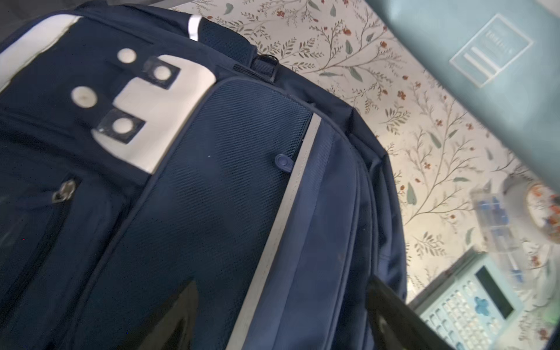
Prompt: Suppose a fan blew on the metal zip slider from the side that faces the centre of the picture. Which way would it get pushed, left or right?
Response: Left

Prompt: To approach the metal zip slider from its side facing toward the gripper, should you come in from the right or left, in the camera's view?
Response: Right

